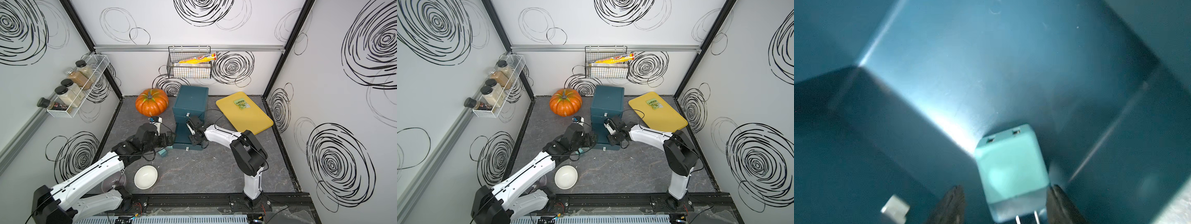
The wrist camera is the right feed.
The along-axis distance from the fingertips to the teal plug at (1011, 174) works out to 0.012 metres.
